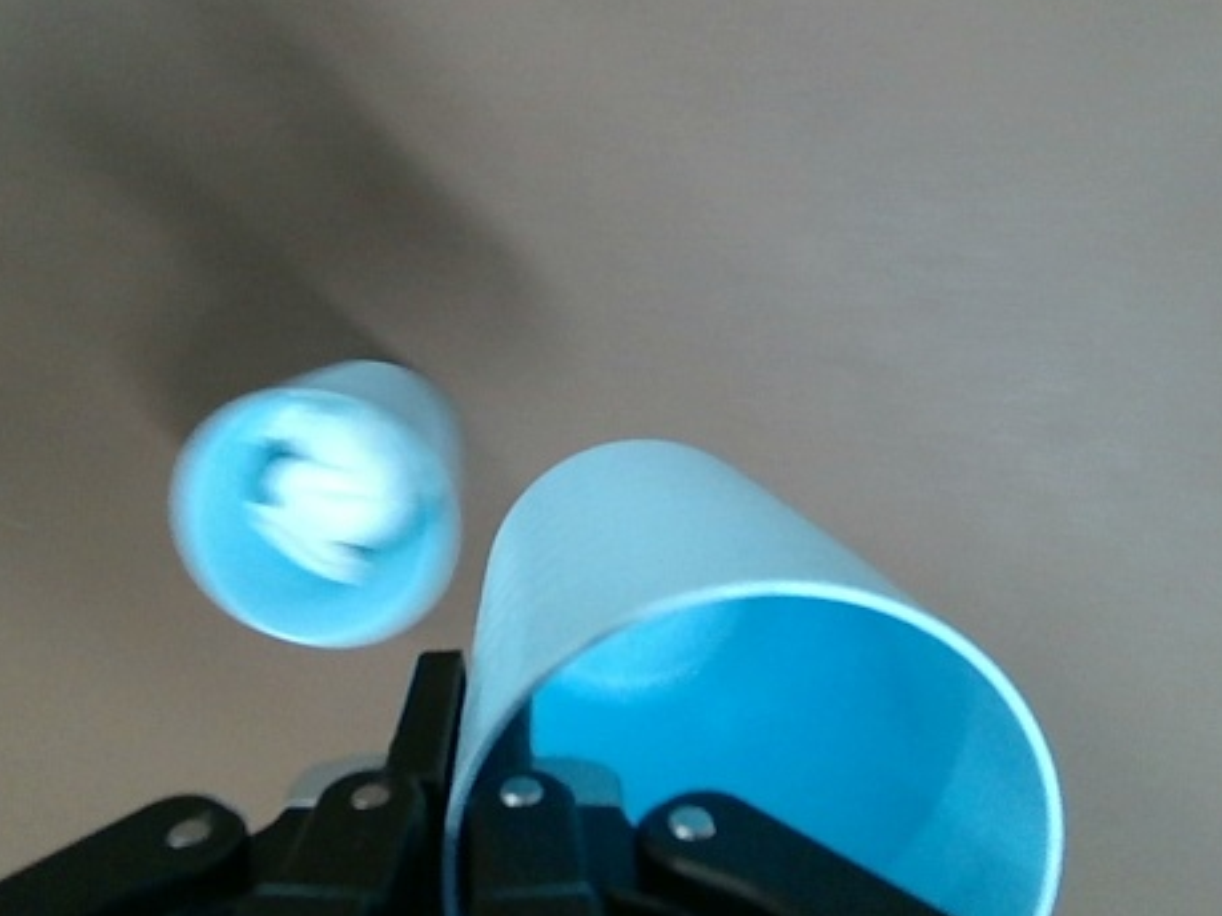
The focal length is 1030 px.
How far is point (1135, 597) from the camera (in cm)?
36.3
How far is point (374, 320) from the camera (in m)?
0.356
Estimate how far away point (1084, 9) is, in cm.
32.4
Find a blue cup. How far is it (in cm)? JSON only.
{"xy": [312, 499], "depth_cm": 30.6}
